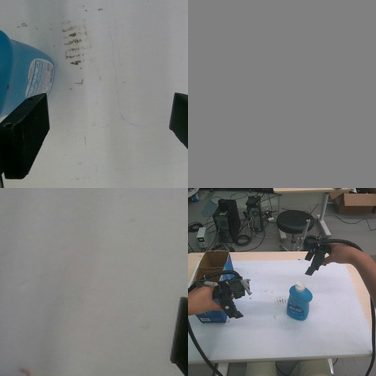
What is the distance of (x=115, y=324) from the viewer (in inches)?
9.37

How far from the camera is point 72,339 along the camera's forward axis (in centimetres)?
23.4

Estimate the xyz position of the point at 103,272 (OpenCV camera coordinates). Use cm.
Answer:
(0.6, -0.7, 23.5)

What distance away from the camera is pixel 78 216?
0.754 ft

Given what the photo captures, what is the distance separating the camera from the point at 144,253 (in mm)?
238

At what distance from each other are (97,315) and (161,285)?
0.174 feet

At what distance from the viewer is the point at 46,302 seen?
230 mm

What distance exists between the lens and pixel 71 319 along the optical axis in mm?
233

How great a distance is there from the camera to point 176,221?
239 millimetres

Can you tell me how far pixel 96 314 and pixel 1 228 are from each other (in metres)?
0.098

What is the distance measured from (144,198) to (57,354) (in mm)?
135

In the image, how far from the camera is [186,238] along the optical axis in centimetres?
24.1

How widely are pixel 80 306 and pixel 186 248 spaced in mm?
89

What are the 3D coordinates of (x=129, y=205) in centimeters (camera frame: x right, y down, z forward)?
(2.5, -5.6, 23.4)

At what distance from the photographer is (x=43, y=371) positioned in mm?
233

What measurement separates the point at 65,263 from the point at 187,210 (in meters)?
0.097

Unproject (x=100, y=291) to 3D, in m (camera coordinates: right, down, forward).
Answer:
(0.004, 0.007, 0.235)

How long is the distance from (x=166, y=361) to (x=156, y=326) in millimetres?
29
